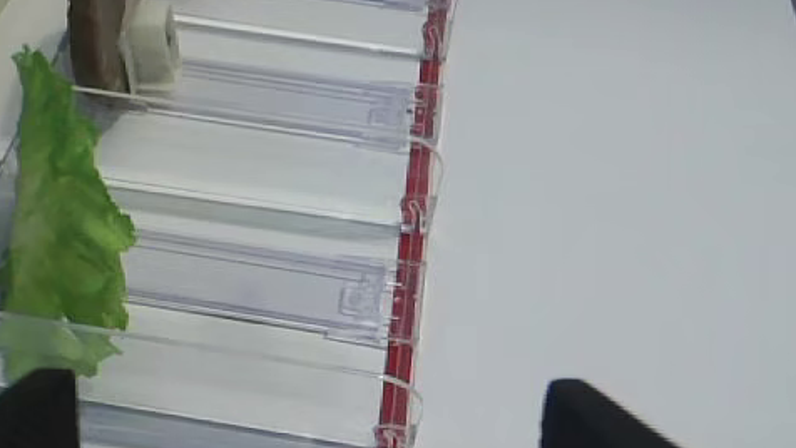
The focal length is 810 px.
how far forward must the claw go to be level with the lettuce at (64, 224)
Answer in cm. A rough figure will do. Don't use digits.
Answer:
Fifteen centimetres.
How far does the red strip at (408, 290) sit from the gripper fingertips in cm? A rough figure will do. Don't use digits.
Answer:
Twenty-two centimetres.
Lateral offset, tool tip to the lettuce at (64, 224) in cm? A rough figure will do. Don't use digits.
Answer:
Left: eight centimetres.
